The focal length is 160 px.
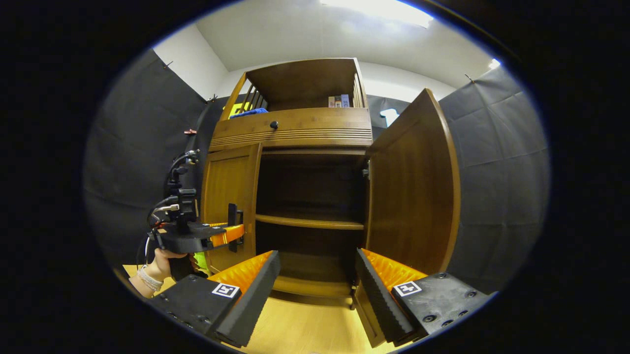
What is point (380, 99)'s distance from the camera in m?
1.06

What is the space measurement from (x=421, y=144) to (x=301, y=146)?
1.074 ft

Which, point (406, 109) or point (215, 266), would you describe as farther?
point (215, 266)

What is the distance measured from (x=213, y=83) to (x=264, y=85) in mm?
1743

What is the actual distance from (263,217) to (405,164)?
0.40m

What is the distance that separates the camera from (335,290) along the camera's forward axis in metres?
0.41

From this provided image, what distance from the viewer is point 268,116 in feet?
1.57

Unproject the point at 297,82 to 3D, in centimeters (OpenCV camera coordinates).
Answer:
(-10.6, -64.5, 75.4)

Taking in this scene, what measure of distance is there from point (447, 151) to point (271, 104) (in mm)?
1123

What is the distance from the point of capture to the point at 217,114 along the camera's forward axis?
3.411ft

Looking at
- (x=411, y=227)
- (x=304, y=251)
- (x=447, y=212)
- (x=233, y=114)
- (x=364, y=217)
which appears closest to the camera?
(x=447, y=212)

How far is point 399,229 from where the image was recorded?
8.13 inches

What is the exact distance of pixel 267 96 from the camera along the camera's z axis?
897 mm

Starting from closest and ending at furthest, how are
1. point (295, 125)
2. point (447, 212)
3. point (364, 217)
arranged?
point (447, 212), point (364, 217), point (295, 125)

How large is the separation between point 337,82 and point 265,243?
1.09 metres

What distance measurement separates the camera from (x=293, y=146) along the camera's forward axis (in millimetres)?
438

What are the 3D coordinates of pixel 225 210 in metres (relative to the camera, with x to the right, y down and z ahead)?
(-0.265, 0.098, 0.406)

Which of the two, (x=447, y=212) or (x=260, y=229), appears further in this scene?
(x=260, y=229)

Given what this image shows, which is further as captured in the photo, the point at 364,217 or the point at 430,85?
the point at 430,85

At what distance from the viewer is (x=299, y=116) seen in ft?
1.50

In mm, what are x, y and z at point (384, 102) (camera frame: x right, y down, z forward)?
(551, -716, 1050)

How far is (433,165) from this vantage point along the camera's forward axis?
0.14 metres

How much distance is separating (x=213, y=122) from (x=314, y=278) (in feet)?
4.49
